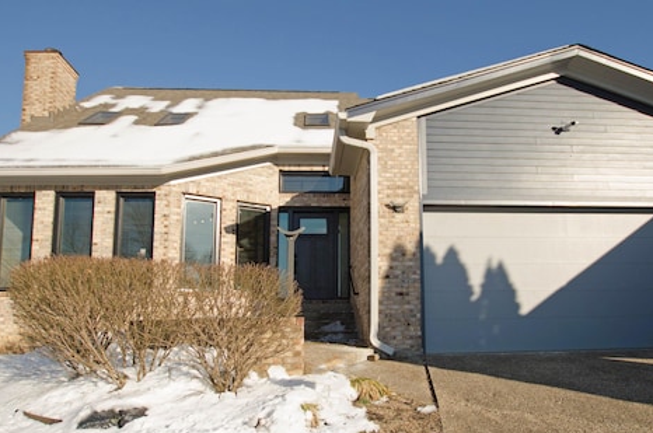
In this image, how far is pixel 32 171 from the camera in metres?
10.00

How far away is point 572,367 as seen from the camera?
730 centimetres

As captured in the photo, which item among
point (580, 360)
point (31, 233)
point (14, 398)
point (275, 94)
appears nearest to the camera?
point (14, 398)

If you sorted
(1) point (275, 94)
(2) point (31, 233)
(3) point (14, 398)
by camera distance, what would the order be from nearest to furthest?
(3) point (14, 398)
(2) point (31, 233)
(1) point (275, 94)

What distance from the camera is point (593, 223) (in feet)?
29.5

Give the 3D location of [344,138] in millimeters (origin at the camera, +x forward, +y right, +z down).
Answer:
(8633, 284, -1266)

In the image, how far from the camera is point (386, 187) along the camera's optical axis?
8596mm

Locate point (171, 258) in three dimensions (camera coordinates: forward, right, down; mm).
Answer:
(10035, -2797, 749)

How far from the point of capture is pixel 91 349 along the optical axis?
19.8 feet

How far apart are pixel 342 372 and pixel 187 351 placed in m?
2.08

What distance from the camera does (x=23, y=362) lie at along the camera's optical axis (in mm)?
8316

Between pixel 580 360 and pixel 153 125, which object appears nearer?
pixel 580 360

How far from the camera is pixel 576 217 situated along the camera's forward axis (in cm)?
900

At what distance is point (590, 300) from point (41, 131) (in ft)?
38.4

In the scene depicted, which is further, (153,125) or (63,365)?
(153,125)

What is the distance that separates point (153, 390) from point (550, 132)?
7.21 m

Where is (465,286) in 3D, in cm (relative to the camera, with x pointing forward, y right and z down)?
(871, 226, 113)

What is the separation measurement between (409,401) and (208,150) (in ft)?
22.3

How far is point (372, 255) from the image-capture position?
840 cm

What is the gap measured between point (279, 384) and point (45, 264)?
116 inches

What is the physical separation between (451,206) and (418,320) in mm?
1918

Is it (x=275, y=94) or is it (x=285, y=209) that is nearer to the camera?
(x=285, y=209)

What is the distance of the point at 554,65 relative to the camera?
8.88 metres
